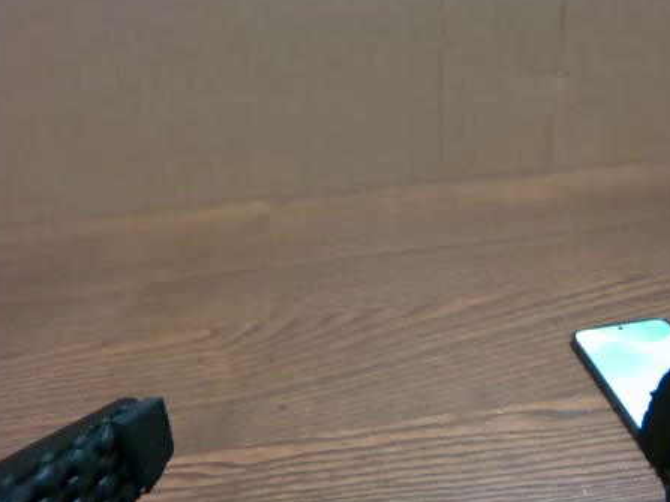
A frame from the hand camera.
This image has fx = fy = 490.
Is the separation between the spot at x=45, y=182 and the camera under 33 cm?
No.
